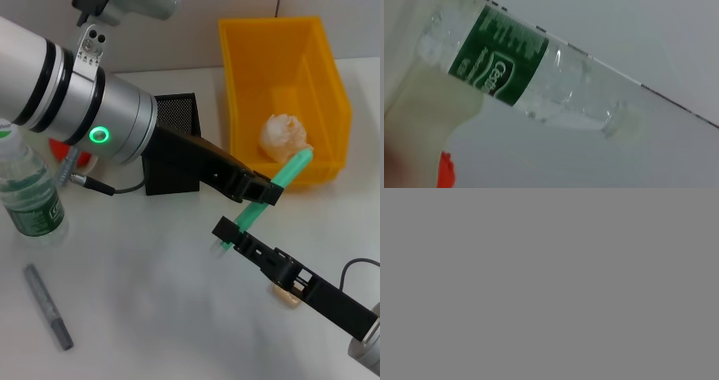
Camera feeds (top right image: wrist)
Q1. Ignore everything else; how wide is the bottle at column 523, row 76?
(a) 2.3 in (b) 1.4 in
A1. a

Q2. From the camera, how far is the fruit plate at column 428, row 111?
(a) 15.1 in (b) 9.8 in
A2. a

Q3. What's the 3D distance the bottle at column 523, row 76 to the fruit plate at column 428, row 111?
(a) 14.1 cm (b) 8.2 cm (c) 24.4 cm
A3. b

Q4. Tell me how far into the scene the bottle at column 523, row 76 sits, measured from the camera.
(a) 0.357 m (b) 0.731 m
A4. a

